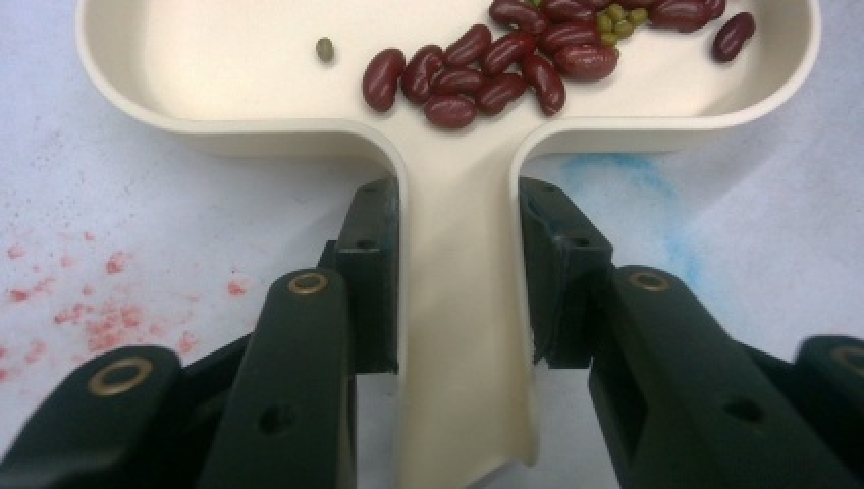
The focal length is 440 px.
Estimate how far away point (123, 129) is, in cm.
12.2
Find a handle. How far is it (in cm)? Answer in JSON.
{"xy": [459, 306], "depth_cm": 10.2}
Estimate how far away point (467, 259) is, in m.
0.104
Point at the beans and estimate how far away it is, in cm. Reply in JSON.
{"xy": [490, 66], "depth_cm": 10.9}
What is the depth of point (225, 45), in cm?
11.7
